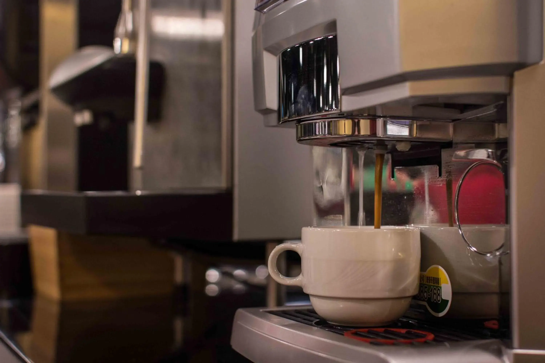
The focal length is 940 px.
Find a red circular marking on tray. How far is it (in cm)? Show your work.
Location: (389, 340)
Edges: (344, 334), (434, 336)
Apparent size = sqrt((434 - 344)**2 + (336 - 334)**2) = 90 px
Real size ~ 6.0 cm
Distance = focal length * real size / apparent size = 940 * 6.0 / 90 = 62.7 cm
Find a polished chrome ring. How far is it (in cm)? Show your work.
Location: (370, 131)
Edges: (297, 132), (451, 130)
Apparent size = sqrt((451 - 297)**2 + (132 - 130)**2) = 154 px
Real size ~ 10.9 cm
Distance = focal length * real size / apparent size = 940 * 10.9 / 154 = 66.5 cm
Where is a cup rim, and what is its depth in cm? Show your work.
Location: (362, 229)
Edges: (302, 228), (419, 229)
Apparent size = sqrt((419 - 302)**2 + (229 - 228)**2) = 117 px
Real size ~ 8.2 cm
Distance = focal length * real size / apparent size = 940 * 8.2 / 117 = 65.9 cm
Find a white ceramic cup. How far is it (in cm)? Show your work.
Location: (356, 271)
Edges: (268, 266), (418, 276)
Apparent size = sqrt((418 - 268)**2 + (276 - 266)**2) = 150 px
Real size ~ 10.3 cm
Distance = focal length * real size / apparent size = 940 * 10.3 / 150 = 64.5 cm
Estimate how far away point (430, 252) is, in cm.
68.9
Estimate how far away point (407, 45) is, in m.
0.585
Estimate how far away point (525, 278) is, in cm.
60.0
